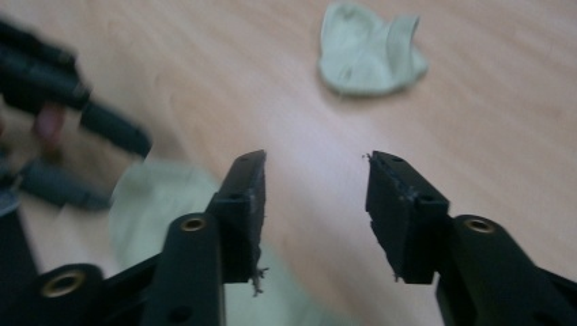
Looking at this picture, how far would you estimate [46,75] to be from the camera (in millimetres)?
153

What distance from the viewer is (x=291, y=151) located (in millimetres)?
215

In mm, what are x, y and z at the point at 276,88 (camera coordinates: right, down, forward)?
(-9, -61, 243)

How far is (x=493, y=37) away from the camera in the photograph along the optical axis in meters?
0.271

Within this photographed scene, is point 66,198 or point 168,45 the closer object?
point 66,198

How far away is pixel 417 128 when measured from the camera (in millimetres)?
223

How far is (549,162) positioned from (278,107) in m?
0.199

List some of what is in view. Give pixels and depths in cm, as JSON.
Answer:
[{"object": "crumpled sock", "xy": [370, 50], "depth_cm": 24.9}, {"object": "flat sock", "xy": [155, 204], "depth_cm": 19.6}]

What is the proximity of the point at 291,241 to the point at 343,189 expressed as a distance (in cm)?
4.9

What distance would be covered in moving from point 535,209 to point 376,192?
0.166 metres

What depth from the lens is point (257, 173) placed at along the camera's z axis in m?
0.089

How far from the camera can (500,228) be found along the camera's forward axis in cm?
6.8

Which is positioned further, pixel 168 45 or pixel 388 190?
pixel 168 45

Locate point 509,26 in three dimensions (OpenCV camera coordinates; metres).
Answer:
(0.209, -0.129, 0.277)

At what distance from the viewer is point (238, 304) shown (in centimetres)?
16.6

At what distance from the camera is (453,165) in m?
0.208

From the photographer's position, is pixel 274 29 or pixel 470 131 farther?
pixel 274 29
